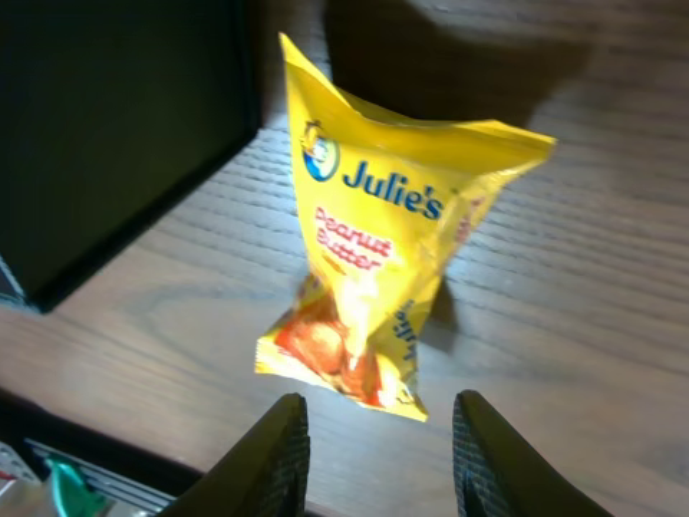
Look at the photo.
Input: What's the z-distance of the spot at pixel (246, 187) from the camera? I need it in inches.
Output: 6.2 inches
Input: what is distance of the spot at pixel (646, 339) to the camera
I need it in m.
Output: 0.135 meters
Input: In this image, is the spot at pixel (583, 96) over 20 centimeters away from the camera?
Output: no
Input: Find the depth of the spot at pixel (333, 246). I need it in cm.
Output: 11.7 centimeters
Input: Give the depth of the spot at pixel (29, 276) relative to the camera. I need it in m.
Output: 0.084 meters
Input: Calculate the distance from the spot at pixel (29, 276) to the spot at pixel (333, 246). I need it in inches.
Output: 2.4 inches
